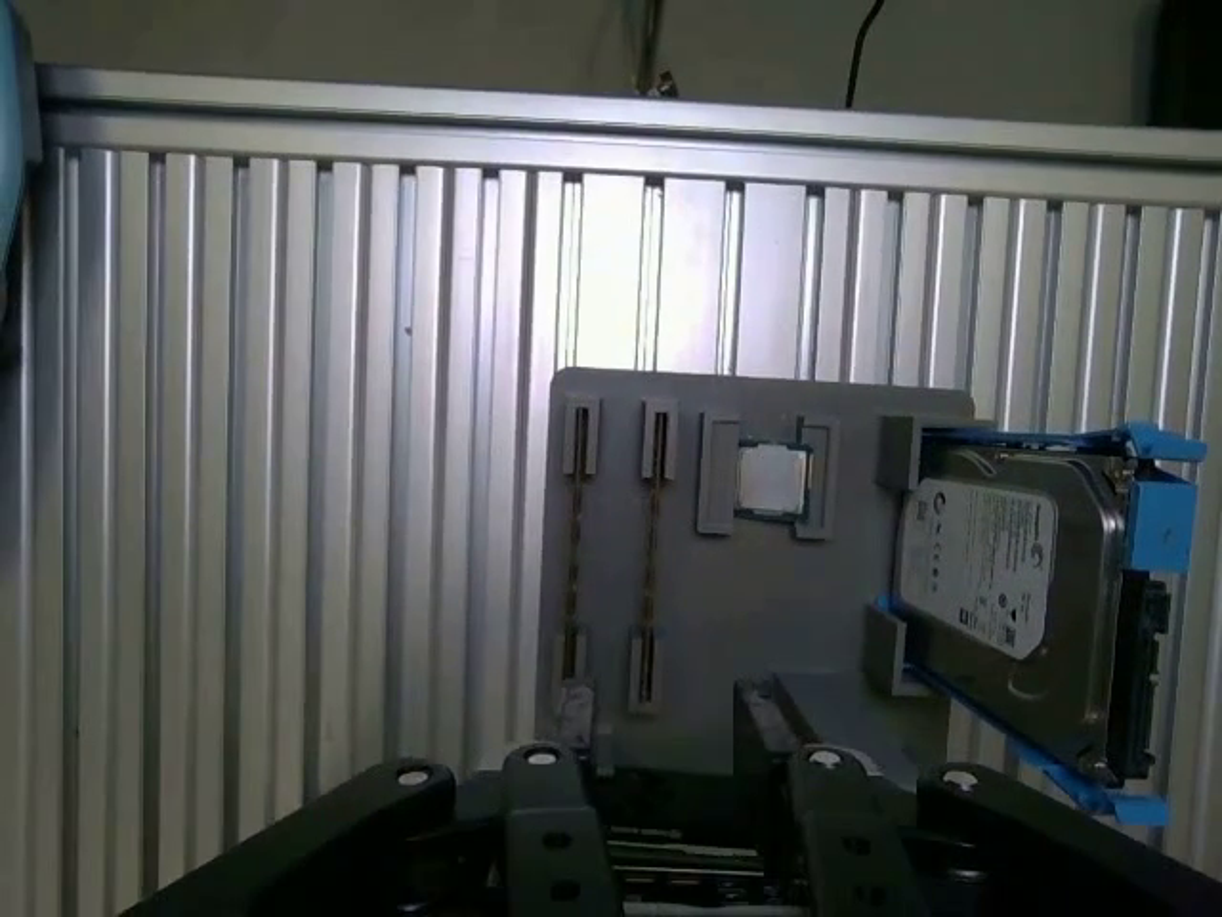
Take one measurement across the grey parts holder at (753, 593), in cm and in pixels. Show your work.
Physical size ≈ 17.0 cm
Edge pixels: (543, 564), (888, 584)
Apparent size = √((888 − 543)² + (584 − 564)²) = 346 px
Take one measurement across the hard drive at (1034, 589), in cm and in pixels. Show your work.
Physical size ≈ 10.4 cm
Edge pixels: (1010, 732), (1061, 440)
Apparent size = √((1061 − 1010)² + (732 − 440)²) = 296 px
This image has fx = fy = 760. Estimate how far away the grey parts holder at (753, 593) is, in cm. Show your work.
Distance from the camera = focal length × physical size / apparent size = 760 × 17.0 / 346 = 37.3 cm
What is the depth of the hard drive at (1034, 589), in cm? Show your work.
Distance from the camera = focal length × physical size / apparent size = 760 × 10.4 / 296 = 26.7 cm
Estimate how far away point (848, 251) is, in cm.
36.9
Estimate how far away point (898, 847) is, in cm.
8.4
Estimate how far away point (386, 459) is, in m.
0.370
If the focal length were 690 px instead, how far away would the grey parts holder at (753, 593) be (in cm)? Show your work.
Distance from the camera = focal length × physical size / apparent size = 690 × 17.0 / 346 = 33.9 cm
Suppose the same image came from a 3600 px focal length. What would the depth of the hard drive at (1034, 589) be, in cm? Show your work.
Distance from the camera = focal length × physical size / apparent size = 3600 × 10.4 / 296 = 126.5 cm
